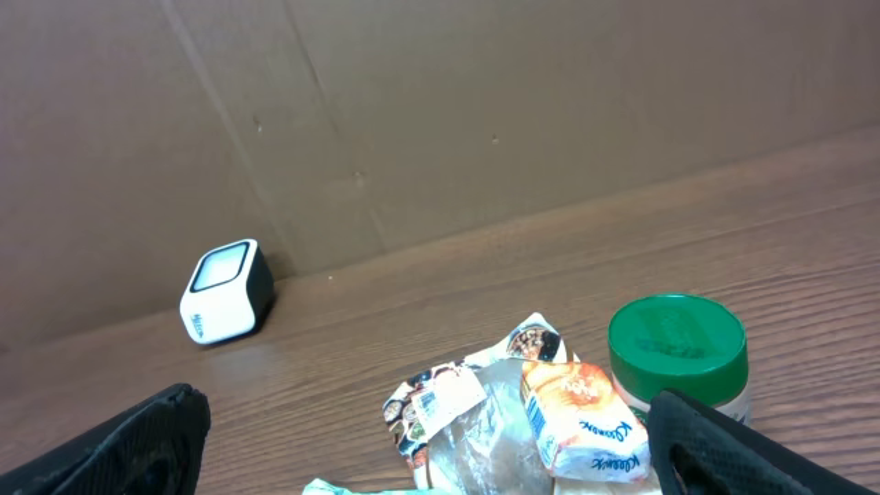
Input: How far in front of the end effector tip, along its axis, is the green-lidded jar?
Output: 11.8 cm
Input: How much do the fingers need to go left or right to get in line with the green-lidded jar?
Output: right by 12.4 cm
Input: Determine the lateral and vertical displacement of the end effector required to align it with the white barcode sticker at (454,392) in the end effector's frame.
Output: right by 1.2 cm; down by 15.1 cm
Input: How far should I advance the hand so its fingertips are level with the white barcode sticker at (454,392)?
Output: 16.8 cm
